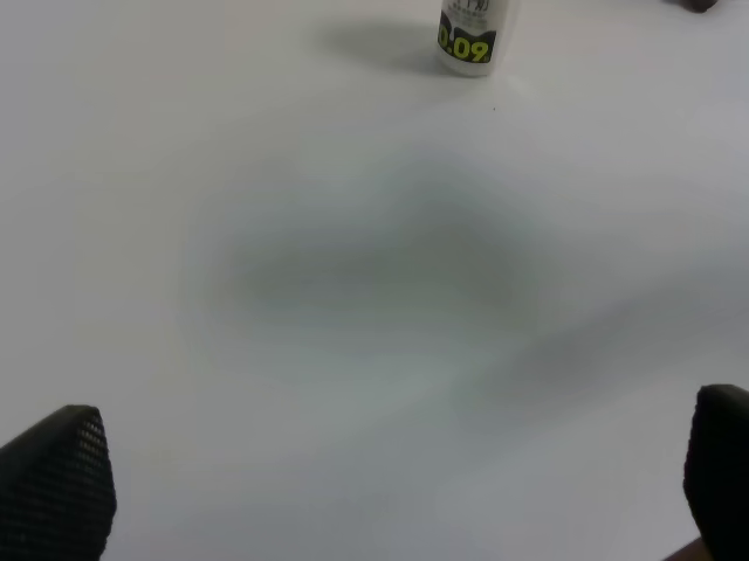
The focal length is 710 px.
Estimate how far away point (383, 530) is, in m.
0.35
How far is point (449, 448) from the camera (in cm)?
37.3
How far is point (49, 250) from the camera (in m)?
0.43
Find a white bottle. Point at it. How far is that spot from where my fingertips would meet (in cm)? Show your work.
Where the fingertips would meet: pixel (399, 447), depth ≈ 12.0 cm
White bottle: pixel (474, 26), depth ≈ 50.5 cm
Ahead = object depth − fingertip depth = 50.5 − 12.0 = 38.5 cm
Right of the fingertips ≈ 6.4 cm
Down from the fingertips ≈ -20.8 cm
Straight-line distance = √(ahead² + right² + down²) = √(38.5² + 6.4² + (-20.8)²) = 44.2 cm
